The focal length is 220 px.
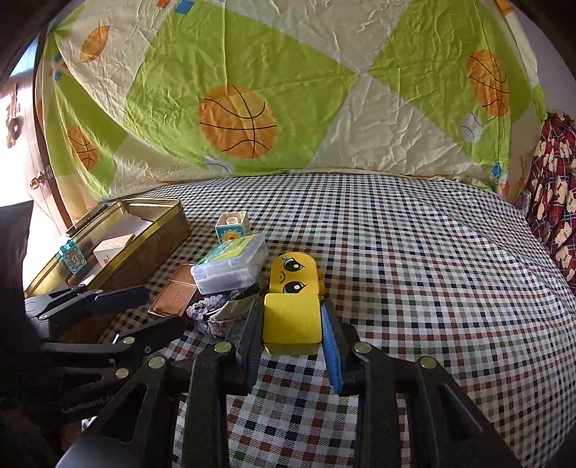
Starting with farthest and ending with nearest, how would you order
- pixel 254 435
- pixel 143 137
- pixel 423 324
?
pixel 143 137, pixel 423 324, pixel 254 435

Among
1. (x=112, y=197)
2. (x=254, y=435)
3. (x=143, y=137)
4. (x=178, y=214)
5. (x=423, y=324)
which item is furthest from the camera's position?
(x=112, y=197)

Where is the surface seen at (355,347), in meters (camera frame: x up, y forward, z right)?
(-0.039, 0.077, 0.025)

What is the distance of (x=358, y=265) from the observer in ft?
0.731

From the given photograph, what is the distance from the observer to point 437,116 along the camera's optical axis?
11.85 inches

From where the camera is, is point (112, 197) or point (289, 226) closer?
point (289, 226)

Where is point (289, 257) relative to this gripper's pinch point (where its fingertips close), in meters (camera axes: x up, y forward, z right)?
(0.029, 0.053, -0.002)

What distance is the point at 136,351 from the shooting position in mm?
94

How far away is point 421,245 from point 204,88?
45.2 centimetres

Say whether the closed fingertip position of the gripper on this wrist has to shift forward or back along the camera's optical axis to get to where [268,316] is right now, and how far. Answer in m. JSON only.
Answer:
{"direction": "back", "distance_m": 0.020}

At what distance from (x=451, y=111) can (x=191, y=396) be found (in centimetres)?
52.3

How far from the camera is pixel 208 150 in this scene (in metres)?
0.407

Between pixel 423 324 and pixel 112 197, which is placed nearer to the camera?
pixel 423 324

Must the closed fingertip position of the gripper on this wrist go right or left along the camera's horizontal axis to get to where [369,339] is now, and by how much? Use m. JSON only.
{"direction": "right", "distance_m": 0.060}

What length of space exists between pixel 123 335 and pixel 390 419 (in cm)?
13.7

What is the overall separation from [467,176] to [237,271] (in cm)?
49.8

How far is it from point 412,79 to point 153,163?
0.602m

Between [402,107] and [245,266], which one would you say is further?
[402,107]

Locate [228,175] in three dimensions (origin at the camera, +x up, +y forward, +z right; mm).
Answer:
(164, 466, -140)

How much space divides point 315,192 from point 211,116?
0.844ft

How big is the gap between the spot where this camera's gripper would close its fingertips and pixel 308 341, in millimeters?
31

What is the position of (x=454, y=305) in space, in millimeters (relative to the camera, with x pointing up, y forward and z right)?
(-54, 163, 155)

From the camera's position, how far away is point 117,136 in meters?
0.392

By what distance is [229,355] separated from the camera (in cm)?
7.4

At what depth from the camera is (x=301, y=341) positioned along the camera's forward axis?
10.0cm

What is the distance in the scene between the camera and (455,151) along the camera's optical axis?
0.332 m

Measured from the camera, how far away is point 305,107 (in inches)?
13.34
